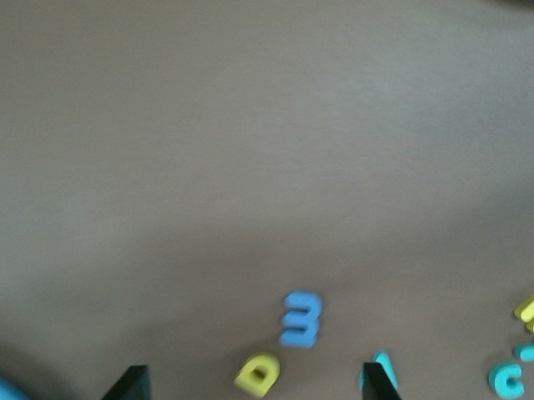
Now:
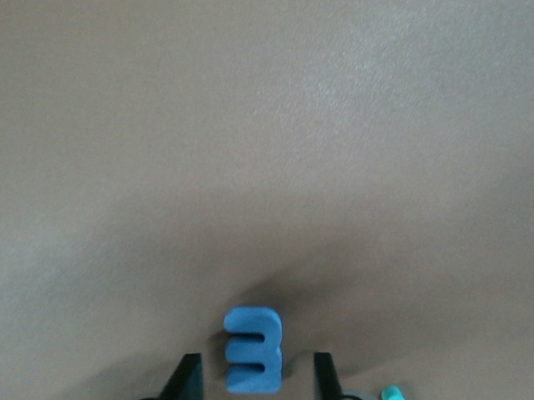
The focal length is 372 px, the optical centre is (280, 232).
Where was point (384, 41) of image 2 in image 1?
[401, 147]
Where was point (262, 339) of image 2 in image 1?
[307, 313]
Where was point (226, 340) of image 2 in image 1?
[283, 312]
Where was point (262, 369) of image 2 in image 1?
[303, 332]
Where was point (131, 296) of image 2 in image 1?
[230, 277]
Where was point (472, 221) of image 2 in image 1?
[439, 254]
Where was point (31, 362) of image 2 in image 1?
[157, 312]
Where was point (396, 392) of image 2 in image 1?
[384, 354]
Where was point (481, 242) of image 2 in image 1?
[443, 268]
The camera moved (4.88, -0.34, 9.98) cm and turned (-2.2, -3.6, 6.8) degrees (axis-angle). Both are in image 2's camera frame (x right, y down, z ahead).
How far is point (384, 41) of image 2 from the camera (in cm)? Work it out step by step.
Same point in image 1: (401, 147)
Lens distortion: small
Without the rotation = (401, 147) rotated by (2.2, 3.6, -6.8) degrees = (417, 114)
Disparity in y = 114 - 41 = 73 px
Pixels from centre = 114 - 232 = -118 px
Depth = (focal length · move down - pixels from centre · move ahead) / disparity = (372 · (-0.34) - (-118) · 9.98) / 73 = (-126.48 - (-1177.64)) / 73 = 1051.16 / 73 = 14.4 cm
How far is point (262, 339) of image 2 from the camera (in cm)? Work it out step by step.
Same point in image 1: (307, 313)
Lens distortion: small
Without the rotation = (307, 313) rotated by (2.2, 3.6, -6.8) degrees = (339, 294)
Disparity in x = 339 - 262 = 77 px
Pixels from centre = 339 - 280 = 59 px
Depth = (focal length · move right - pixels from centre · move ahead) / disparity = (372 · 4.88 - 59 · 9.98) / 77 = (1815.36 - 588.82) / 77 = 1226.54 / 77 = 15.9 cm
